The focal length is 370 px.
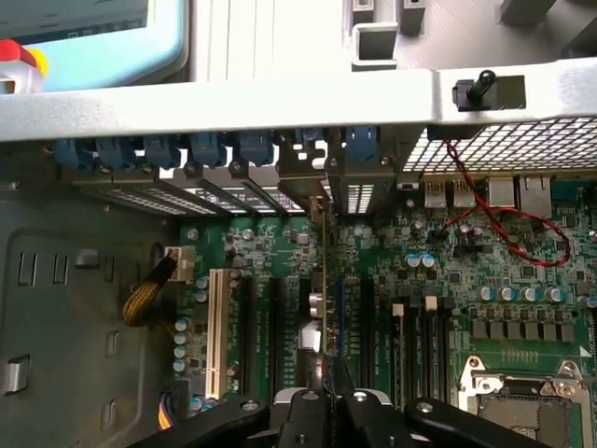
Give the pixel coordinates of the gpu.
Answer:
(325,281)

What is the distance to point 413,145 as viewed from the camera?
170 mm

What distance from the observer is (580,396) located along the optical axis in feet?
0.725

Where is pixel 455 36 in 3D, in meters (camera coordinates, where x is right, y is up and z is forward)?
(0.117, 0.142, 0.270)

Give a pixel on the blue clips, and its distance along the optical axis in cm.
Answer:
[215,148], 14.4 cm

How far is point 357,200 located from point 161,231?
0.145 metres

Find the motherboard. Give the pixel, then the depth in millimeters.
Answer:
[439, 281], 243 millimeters

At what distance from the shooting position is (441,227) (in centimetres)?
24.5

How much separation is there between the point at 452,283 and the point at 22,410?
23.7 cm

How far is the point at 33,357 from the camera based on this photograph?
15.5cm

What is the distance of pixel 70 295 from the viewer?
17.6cm

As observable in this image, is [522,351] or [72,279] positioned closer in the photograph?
[72,279]

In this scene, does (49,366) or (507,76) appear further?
(49,366)

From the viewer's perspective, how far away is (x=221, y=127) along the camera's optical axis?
0.115 metres

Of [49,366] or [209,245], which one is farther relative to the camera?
[209,245]

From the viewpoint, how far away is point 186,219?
270 millimetres

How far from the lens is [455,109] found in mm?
106

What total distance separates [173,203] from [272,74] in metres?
0.137

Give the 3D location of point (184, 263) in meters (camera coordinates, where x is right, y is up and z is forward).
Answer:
(-0.076, -0.024, 0.245)

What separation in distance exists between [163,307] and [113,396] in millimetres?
64
